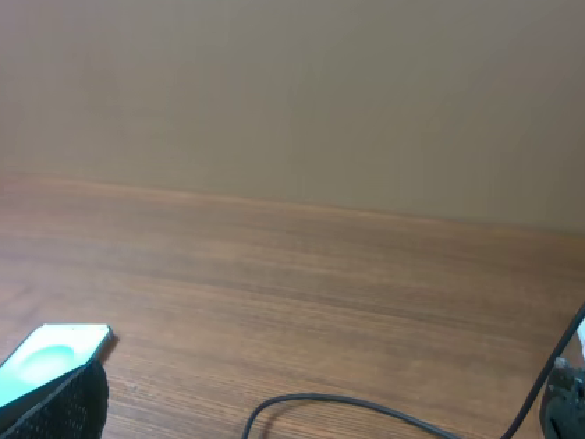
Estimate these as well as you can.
- How far would the fingers have to move in a straight line to touch the phone near (59, 347)?
Options: 1.026 m | 0.349 m | 0.599 m | 0.204 m
- 0.349 m
